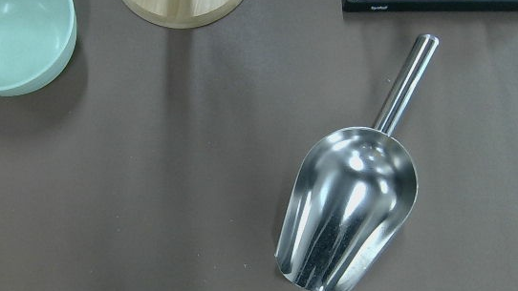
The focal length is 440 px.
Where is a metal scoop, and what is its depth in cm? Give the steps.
Pixel: (354, 194)
Endpoints: (328, 135), (416, 194)
Size in pixels = √((416 − 328)² + (194 − 135)²) = 106 px
Actual size ≈ 8.6 cm
Depth = focal length × actual size ÷ size in pixels = 440 × 8.6 ÷ 106 = 35.7 cm
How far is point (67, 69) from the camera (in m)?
0.440
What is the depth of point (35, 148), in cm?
42.6
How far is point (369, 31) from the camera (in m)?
0.434
